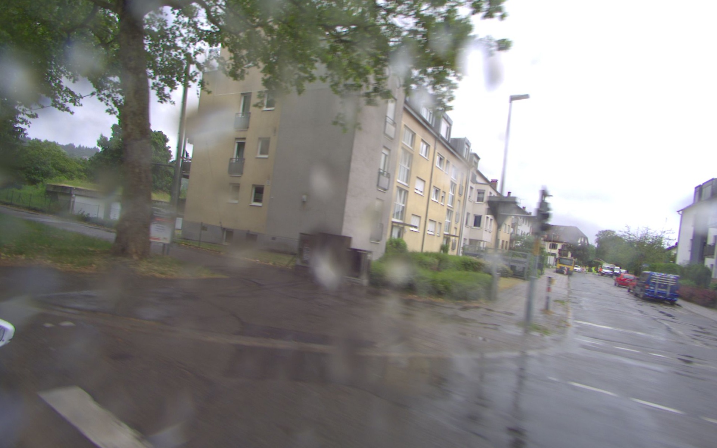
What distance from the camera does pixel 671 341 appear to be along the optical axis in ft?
32.3

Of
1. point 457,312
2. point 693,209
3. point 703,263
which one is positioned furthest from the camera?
point 693,209

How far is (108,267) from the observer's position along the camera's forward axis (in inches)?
294

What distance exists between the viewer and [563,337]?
8.56m

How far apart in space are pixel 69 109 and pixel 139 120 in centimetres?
1412

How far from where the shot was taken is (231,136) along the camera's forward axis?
23016 mm

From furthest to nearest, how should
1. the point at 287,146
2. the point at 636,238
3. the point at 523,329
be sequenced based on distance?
the point at 636,238 > the point at 287,146 > the point at 523,329

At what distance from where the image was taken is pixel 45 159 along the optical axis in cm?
4150

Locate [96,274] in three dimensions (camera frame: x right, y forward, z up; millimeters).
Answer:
(-5036, 7040, -747)

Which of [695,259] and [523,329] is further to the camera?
[695,259]

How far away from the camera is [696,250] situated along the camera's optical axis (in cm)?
3891

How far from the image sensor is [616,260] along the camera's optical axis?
76249mm

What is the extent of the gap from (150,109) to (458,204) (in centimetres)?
3228

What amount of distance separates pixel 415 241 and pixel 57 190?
33.1 metres

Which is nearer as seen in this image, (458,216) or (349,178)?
(349,178)

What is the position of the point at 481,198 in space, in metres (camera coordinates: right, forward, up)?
(14.71, 44.80, 4.16)

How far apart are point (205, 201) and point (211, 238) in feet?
7.94

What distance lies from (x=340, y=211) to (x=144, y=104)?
9878mm

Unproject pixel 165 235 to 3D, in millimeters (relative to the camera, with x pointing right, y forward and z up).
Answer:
(-5357, 10170, -31)

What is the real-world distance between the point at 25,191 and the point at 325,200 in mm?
33193

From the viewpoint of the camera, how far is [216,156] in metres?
23.6

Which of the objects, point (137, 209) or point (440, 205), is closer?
point (137, 209)

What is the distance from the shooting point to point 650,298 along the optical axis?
2785 centimetres
